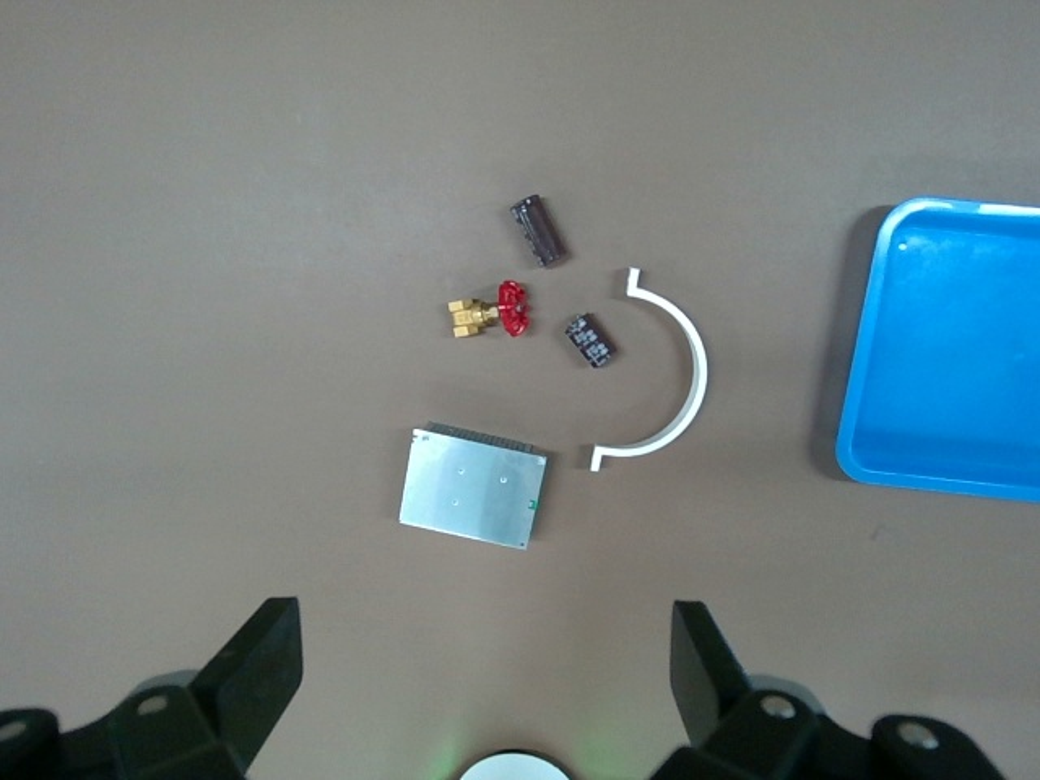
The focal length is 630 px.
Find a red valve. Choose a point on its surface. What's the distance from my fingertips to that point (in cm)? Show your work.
Where the fingertips would meet: at (485, 635), depth ≈ 16.4 cm
Red valve: at (511, 293), depth ≈ 57.7 cm
Ahead = object depth − fingertip depth = 57.7 − 16.4 = 41.3 cm
Right of the fingertips ≈ -0.3 cm
Down from the fingertips ≈ -15.7 cm
Total distance = √(ahead² + right² + down²) = √(41.3² + (-0.3)² + (-15.7)²) = 44.2 cm
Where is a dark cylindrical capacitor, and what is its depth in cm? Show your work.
Position in the image: (532, 218)
Edges: (523, 199), (554, 260)
Size in the image = √((554 − 523)² + (260 − 199)²) = 68 px
Actual size ≈ 6.2 cm
Distance = focal length × actual size ÷ size in the image = 630 × 6.2 ÷ 68 = 57.4 cm
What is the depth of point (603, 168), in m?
0.585
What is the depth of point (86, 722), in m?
0.730
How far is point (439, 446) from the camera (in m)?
0.606
